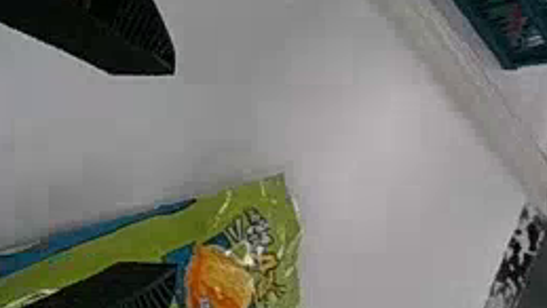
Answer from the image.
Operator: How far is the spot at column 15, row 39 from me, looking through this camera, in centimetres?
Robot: 26.6
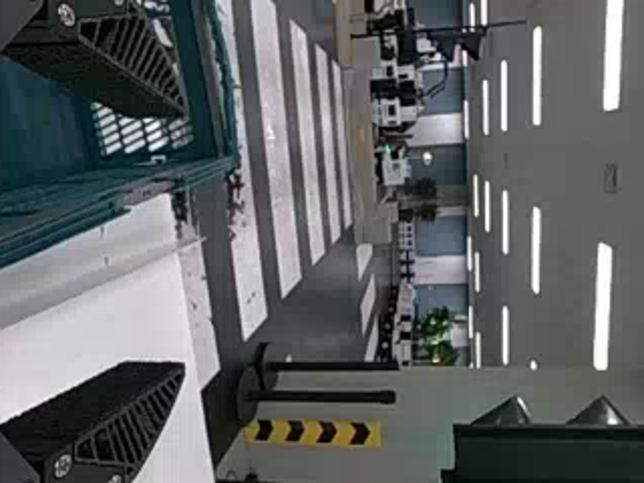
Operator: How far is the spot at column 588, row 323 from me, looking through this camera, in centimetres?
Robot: 417.3
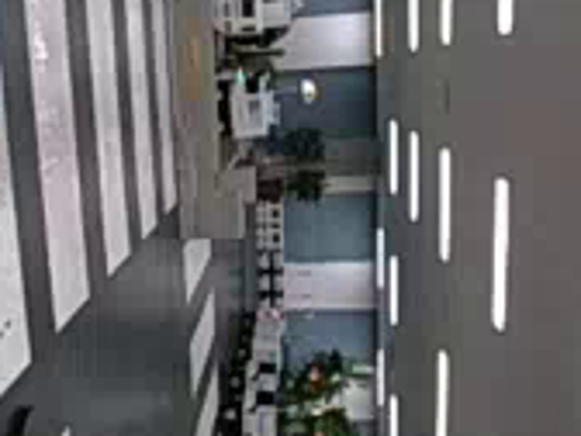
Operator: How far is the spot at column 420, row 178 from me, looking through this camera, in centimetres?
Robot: 1035.1
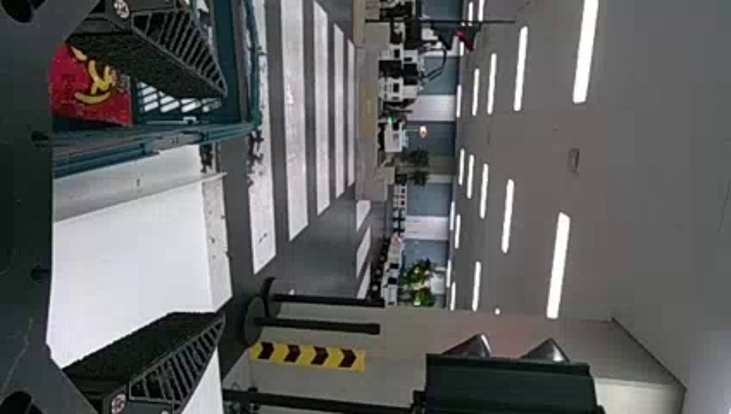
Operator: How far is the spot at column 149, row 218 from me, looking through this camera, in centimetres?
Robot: 48.7
